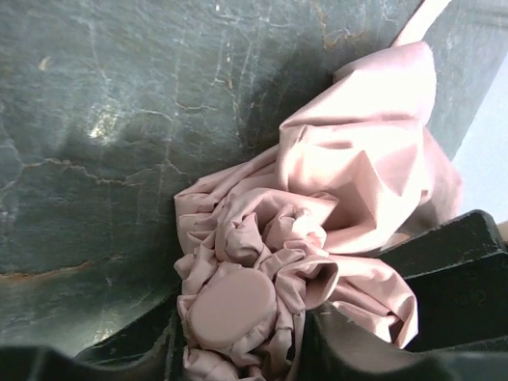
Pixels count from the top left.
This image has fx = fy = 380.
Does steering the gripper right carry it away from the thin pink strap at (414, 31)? no
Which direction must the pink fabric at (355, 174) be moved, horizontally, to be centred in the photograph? left
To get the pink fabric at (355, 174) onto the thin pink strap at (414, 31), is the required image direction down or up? up
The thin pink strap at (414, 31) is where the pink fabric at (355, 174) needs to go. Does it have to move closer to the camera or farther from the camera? farther
